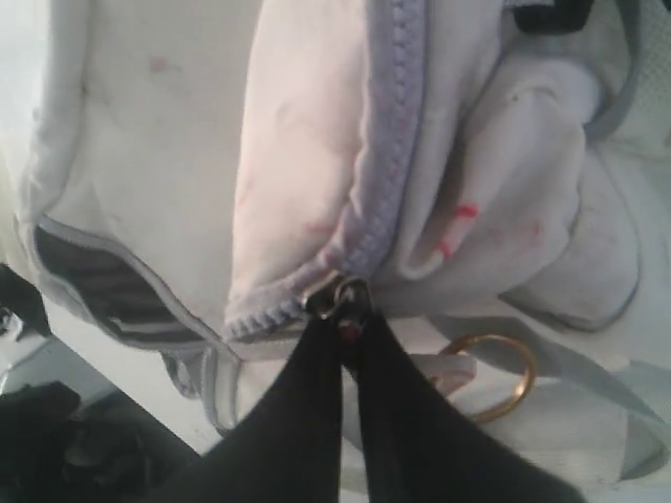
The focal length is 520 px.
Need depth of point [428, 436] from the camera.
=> about 2.8 in
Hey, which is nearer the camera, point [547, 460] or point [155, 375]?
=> point [547, 460]
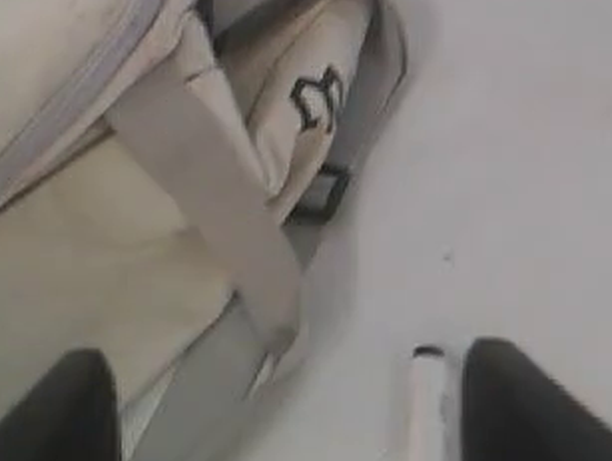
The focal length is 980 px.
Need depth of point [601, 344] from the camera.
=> about 15.6 in
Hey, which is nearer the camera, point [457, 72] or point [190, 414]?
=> point [190, 414]
